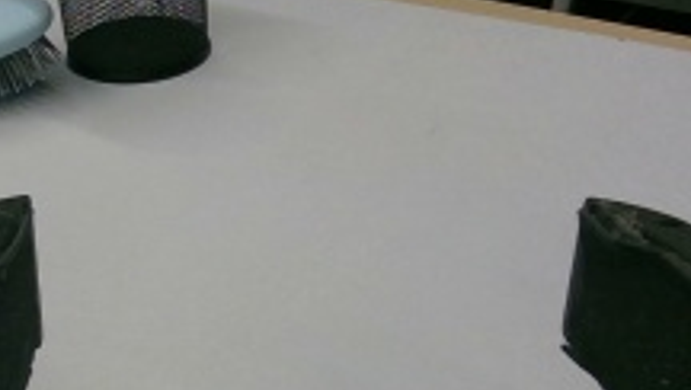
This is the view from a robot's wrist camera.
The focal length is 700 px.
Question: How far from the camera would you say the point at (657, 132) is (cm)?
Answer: about 34.1 cm

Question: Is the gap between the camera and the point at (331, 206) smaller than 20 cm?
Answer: no

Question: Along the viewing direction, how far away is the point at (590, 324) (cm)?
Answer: about 9.7 cm

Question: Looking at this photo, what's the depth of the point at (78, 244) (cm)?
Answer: about 25.0 cm

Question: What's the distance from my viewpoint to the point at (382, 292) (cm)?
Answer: about 24.2 cm

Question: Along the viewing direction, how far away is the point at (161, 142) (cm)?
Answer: about 31.2 cm

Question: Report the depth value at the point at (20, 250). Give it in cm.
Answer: about 7.9 cm

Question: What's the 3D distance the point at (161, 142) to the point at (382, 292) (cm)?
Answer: about 13.2 cm

